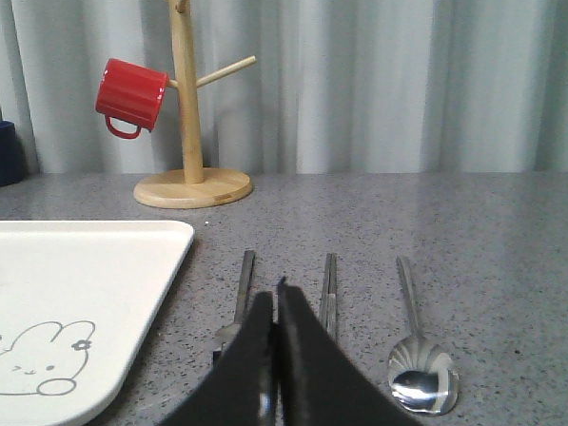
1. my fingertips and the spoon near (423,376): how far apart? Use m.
0.171m away.
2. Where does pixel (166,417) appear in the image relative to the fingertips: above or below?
In the image, pixel (166,417) is below the fingertips.
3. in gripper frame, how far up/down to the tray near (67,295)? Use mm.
Shift 124mm down.
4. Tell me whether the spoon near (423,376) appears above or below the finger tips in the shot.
In the shot, the spoon near (423,376) is below the finger tips.
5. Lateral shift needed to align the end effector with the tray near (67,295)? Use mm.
157mm to the left.
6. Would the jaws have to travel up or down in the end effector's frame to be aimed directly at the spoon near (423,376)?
Move the gripper down.
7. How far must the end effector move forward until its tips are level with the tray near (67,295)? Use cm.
Roughly 20.8cm.
